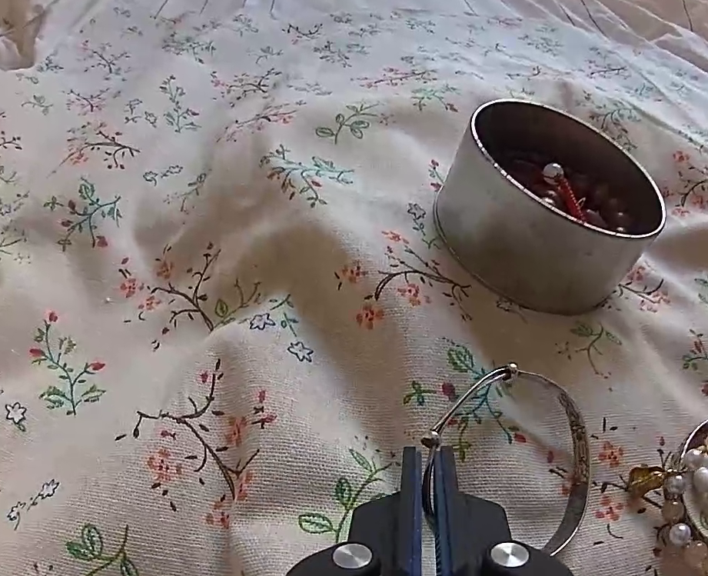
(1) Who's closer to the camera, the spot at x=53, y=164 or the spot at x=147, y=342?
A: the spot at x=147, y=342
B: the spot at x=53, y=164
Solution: A: the spot at x=147, y=342
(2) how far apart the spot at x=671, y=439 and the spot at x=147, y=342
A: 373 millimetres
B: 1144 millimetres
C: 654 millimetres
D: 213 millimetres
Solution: D: 213 millimetres
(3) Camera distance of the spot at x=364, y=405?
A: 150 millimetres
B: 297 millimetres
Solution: A: 150 millimetres
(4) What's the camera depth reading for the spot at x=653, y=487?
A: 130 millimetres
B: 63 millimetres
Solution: A: 130 millimetres
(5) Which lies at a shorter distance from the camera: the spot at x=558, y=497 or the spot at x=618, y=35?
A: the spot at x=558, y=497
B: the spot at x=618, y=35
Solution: A: the spot at x=558, y=497
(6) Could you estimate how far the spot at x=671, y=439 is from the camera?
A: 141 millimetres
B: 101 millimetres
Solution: A: 141 millimetres
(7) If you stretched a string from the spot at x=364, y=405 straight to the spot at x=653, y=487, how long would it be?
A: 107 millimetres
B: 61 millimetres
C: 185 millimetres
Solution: A: 107 millimetres
